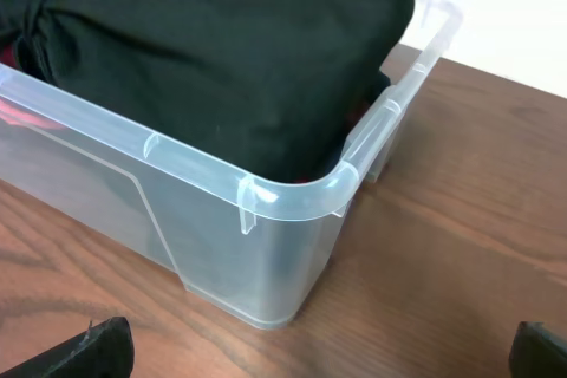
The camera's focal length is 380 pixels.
Figure out whether the container seen at (236,229) lies left or right of the hand.
[A] left
[B] right
A
With 20 centimetres more along my pointing direction, would I still be short of the black garment seen at (242,75)?
[A] Yes
[B] No
B
left or right of the gripper, the black garment seen at (242,75)?
[A] left
[B] right
A
In this wrist-cam shot, should you move up or down to point straight at the black garment seen at (242,75)?
[A] up
[B] down
A
